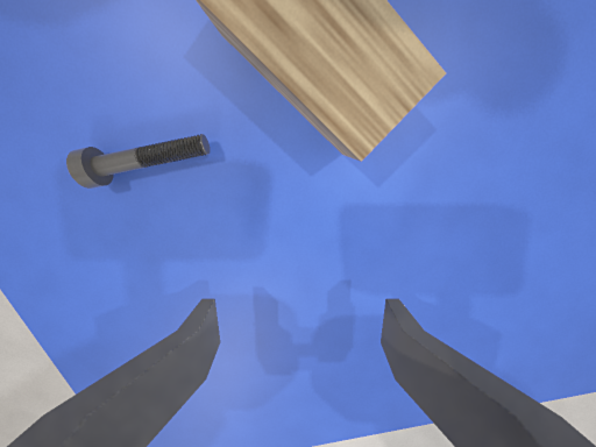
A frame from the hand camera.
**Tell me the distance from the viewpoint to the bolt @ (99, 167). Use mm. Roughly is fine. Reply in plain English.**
The scene depth at the bolt @ (99, 167) is 99 mm.

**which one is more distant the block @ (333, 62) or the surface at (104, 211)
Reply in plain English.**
Comparing the surface at (104, 211) and the block @ (333, 62), the more distant object is the surface at (104, 211).

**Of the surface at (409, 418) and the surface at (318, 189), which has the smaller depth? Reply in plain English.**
Checking the surface at (409, 418) against the surface at (318, 189), the one with less depth is the surface at (318, 189).

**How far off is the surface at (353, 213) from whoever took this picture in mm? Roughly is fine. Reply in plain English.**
The surface at (353, 213) appears at a camera distance of 117 mm.

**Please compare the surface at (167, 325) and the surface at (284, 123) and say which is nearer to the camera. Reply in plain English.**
Out of the surface at (167, 325) and the surface at (284, 123), closest to the camera is the surface at (284, 123).

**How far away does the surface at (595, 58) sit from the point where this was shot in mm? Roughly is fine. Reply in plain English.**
The z-distance from the camera to the surface at (595, 58) is 98 mm.

